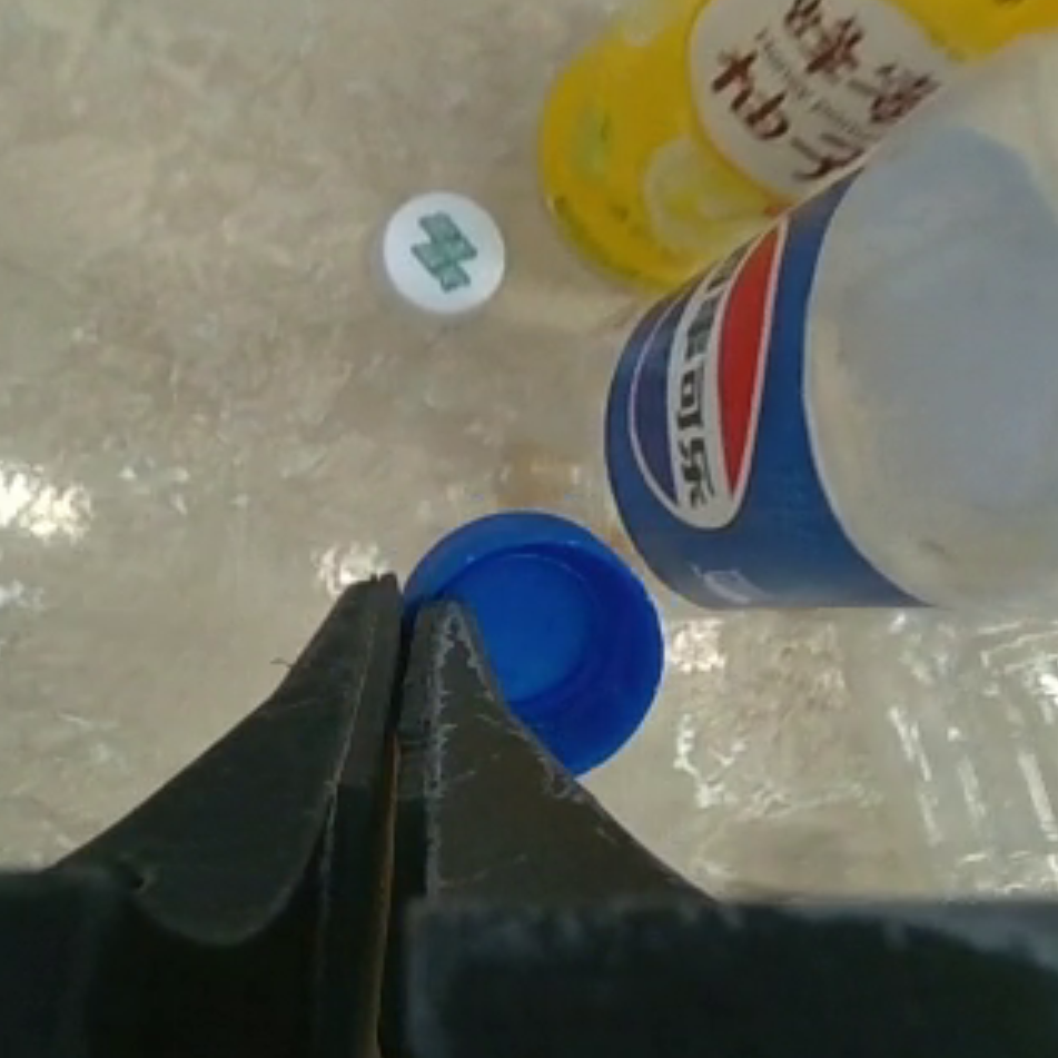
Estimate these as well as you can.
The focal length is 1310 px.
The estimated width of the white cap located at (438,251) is 2.9 cm.
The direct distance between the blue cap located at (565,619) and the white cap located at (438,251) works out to 15.4 cm.
